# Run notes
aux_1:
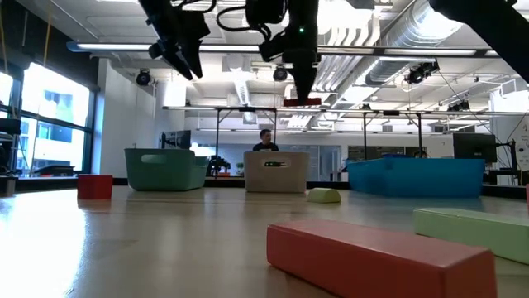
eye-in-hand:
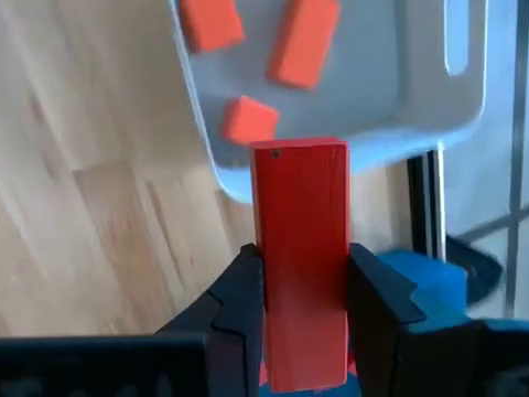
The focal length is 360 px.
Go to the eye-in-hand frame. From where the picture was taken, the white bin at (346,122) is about 304 mm away.
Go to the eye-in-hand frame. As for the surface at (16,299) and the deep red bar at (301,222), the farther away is the surface at (16,299).
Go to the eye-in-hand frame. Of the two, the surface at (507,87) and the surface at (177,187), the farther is the surface at (507,87).
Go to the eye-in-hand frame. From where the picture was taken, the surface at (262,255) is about 95 mm away.
